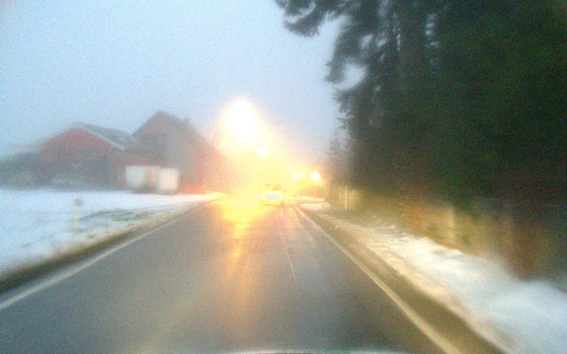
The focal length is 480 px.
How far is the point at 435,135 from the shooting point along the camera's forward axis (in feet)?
31.7

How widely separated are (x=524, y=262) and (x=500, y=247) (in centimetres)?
76

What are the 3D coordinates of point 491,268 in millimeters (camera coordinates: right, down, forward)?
(2999, 1328, 7038)

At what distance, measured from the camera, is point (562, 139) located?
6716 millimetres

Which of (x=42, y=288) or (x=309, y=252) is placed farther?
(x=309, y=252)

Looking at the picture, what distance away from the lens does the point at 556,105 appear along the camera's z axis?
259 inches

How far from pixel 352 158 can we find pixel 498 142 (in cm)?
1720

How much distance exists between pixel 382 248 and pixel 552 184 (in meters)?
4.48

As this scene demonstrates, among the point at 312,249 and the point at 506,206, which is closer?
the point at 506,206

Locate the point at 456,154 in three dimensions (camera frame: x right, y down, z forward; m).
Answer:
(3.16, -0.35, 8.94)

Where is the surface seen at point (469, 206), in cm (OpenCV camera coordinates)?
(317, 53, 833)

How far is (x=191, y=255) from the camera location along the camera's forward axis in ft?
29.5

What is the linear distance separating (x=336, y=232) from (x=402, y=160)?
2.68 meters

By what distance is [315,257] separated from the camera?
3177 centimetres

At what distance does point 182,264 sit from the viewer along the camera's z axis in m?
8.20

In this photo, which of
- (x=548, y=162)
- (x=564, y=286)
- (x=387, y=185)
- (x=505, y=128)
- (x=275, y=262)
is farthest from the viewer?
(x=387, y=185)

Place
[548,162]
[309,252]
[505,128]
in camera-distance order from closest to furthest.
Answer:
[548,162] → [505,128] → [309,252]

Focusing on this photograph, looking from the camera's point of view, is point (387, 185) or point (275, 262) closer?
point (275, 262)

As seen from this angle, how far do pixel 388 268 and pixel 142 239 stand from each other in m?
5.88

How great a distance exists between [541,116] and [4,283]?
7820mm

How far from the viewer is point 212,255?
9.17m

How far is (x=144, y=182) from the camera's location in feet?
151

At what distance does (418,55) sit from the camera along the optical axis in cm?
1049
